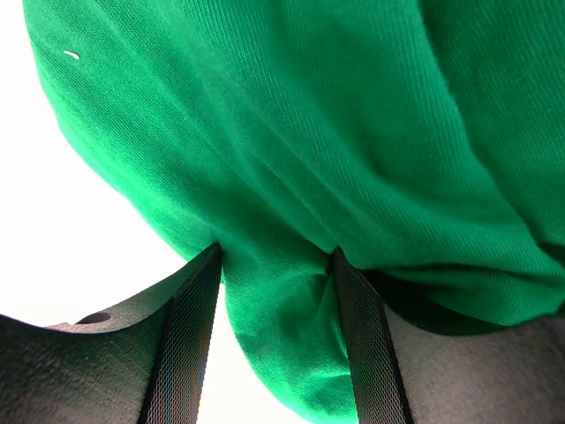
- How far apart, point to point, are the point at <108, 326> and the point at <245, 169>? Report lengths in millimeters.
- 64 mm
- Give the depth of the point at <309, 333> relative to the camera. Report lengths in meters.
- 0.136 m
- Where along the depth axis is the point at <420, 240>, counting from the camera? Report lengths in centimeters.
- 9.5 cm
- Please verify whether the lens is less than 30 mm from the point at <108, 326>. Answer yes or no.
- no
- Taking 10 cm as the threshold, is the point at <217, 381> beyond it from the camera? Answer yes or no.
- yes
